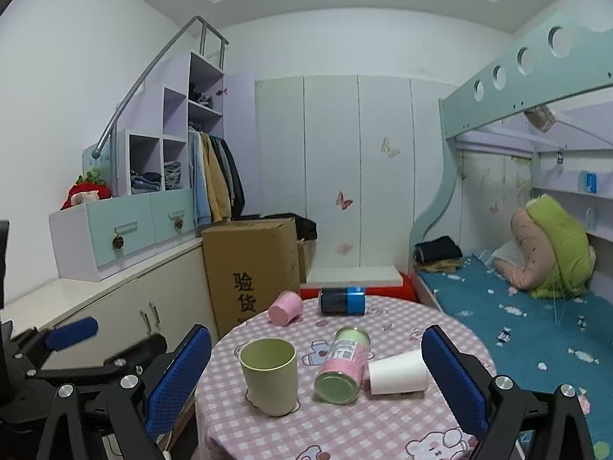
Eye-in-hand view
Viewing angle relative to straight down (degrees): 81
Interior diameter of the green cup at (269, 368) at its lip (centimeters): 7.2
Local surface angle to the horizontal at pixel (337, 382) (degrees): 86
